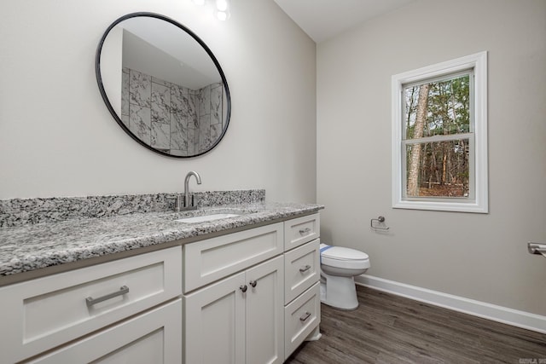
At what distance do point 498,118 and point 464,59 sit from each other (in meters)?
0.56

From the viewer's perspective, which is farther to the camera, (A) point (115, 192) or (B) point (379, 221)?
(B) point (379, 221)

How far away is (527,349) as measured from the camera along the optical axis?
1.49 m

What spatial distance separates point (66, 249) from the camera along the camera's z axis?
0.56 m

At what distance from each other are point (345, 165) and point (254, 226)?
5.68 ft

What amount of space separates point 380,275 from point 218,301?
1.95 m

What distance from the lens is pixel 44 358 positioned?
53 centimetres

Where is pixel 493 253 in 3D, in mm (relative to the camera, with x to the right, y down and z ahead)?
(1708, 555, 1845)

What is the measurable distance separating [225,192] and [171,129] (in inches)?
21.3

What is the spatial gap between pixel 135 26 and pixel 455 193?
2651 millimetres

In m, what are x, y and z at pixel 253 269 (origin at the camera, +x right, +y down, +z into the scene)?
(-0.09, 0.40, 1.09)

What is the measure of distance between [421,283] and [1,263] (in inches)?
103

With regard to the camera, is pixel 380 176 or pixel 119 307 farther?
pixel 380 176

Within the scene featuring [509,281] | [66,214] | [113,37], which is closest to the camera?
[66,214]

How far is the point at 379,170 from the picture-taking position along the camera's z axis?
235 cm

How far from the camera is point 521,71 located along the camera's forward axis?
174cm

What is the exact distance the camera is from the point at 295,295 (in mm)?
1374

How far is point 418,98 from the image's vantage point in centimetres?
230

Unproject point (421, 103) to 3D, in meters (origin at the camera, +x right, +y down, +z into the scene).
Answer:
(1.43, -0.75, 2.28)

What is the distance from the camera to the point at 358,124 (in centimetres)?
248

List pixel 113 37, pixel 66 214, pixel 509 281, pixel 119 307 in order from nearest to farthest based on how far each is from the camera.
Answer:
pixel 119 307
pixel 66 214
pixel 113 37
pixel 509 281

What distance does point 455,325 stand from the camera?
177cm
